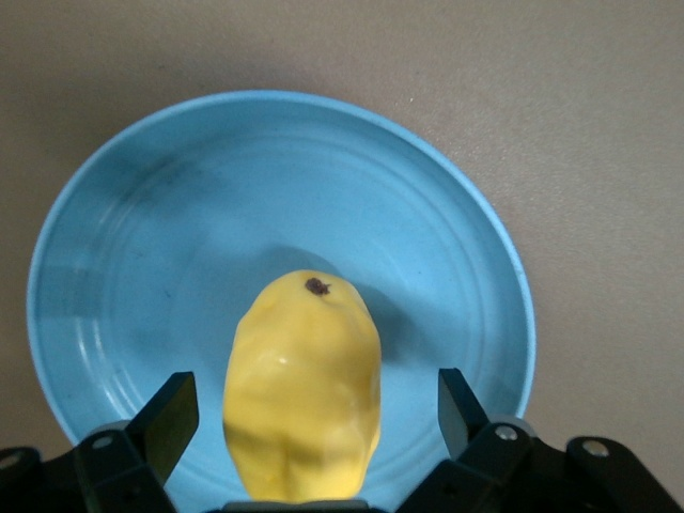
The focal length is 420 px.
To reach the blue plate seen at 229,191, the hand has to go left.
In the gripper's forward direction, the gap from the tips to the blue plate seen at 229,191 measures 0.8 cm.
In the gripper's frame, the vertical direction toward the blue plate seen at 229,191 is up.
